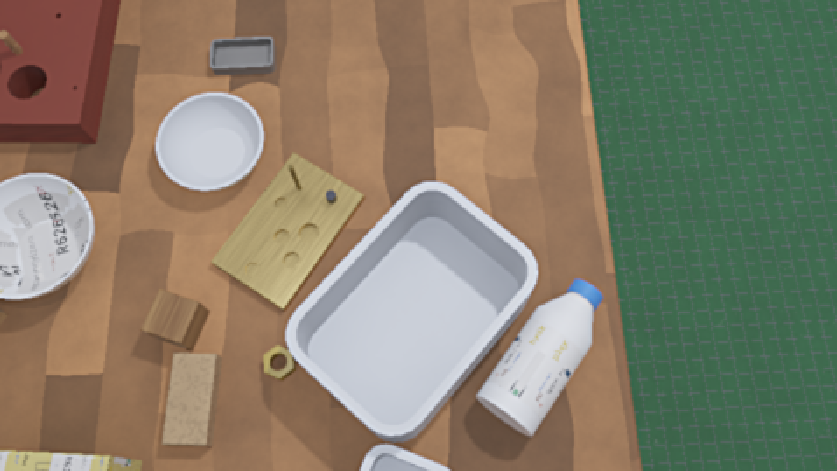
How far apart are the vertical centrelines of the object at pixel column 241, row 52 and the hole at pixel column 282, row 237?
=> About 8.1 inches.
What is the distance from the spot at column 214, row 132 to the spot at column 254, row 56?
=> About 3.7 inches.
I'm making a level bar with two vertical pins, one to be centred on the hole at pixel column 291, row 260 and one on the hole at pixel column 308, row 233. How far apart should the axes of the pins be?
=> About 1.2 inches.
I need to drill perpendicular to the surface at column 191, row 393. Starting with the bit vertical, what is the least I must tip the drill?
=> About 0°.
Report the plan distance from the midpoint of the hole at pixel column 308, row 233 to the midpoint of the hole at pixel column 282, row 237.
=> About 1.0 inches.
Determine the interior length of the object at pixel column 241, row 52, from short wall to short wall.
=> About 2.4 inches.
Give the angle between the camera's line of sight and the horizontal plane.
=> About 72°.
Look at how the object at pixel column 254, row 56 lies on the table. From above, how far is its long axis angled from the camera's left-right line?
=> About 3°.
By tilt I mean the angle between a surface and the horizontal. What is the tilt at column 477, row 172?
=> About 0°.
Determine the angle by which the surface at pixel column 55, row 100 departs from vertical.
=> About 90°.
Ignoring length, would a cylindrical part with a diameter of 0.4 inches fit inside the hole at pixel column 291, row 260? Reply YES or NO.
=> YES.
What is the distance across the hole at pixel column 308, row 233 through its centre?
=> About 0.8 inches.
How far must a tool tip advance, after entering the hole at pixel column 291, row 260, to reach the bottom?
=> About 0.2 inches.
